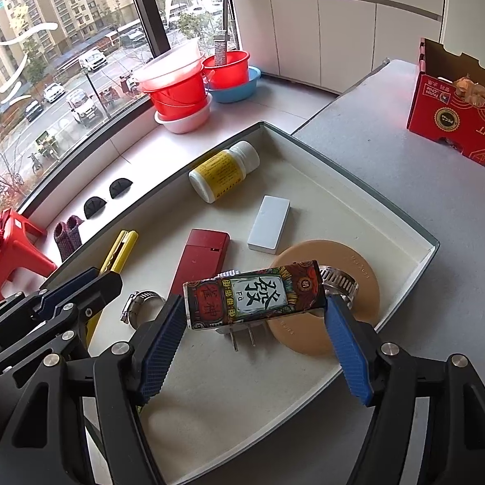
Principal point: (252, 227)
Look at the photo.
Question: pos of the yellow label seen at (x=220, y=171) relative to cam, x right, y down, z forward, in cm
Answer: -3.1, -5.3, 21.5

